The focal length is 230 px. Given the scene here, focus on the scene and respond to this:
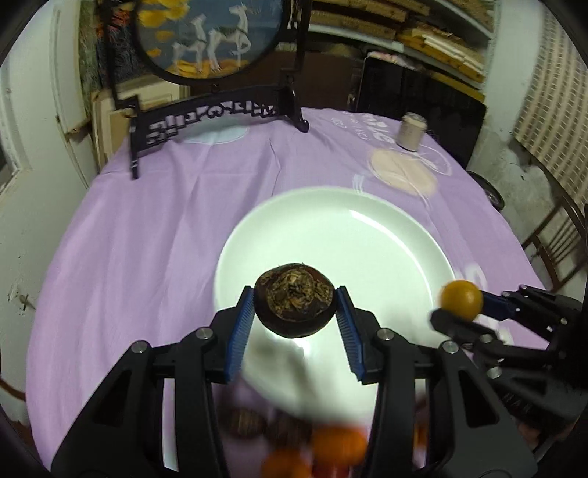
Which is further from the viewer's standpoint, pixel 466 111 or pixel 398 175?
pixel 466 111

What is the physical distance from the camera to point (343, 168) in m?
0.39

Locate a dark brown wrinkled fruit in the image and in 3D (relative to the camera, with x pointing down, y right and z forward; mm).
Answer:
(294, 300), at (31, 0, 101)

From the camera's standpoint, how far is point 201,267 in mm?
228

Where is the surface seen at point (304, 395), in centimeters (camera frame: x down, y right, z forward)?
(12.5, 0.8, 14.1)

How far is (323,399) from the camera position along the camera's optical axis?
142 millimetres

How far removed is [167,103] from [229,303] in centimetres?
39.7

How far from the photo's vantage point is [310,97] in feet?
3.32

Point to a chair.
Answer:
[559, 235]

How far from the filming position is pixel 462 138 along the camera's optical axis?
112.8 cm

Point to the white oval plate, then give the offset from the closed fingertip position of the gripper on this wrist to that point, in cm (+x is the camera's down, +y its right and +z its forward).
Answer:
[368,235], offset (-3.2, 9.3, 14.2)

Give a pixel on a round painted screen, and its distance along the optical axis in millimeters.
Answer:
(217, 110), 405 millimeters

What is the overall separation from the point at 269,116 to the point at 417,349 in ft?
1.78

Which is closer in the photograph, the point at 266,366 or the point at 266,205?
the point at 266,366

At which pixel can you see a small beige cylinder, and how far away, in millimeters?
[412, 131], 451 millimeters

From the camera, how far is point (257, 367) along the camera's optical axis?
0.487 ft

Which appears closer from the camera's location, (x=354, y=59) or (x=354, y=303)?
(x=354, y=303)

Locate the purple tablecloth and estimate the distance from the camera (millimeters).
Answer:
(147, 257), 226 millimeters

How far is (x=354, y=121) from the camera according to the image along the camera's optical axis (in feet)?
1.83

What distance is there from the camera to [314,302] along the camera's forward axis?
0.334 feet

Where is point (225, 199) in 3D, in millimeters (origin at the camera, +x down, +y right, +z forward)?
(-47, -96, 302)

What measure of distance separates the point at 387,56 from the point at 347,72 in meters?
0.28

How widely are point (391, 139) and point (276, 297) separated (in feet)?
1.87
